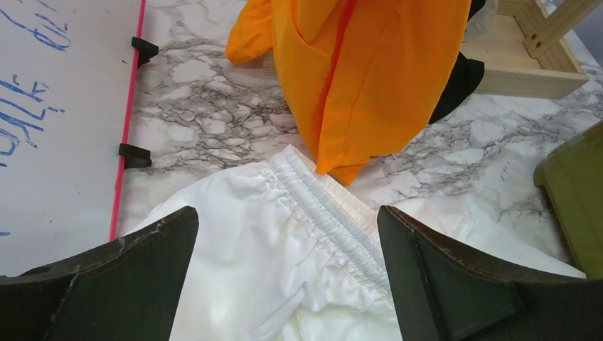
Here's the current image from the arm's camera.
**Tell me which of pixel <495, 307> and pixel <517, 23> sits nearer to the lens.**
Pixel <495, 307>.

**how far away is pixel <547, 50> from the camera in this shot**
59.0 centimetres.

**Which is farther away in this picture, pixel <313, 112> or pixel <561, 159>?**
Pixel <561, 159>.

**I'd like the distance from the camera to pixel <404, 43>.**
24.1 centimetres.

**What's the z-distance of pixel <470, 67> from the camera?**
47.5 centimetres.

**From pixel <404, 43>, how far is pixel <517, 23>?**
60.5 centimetres.

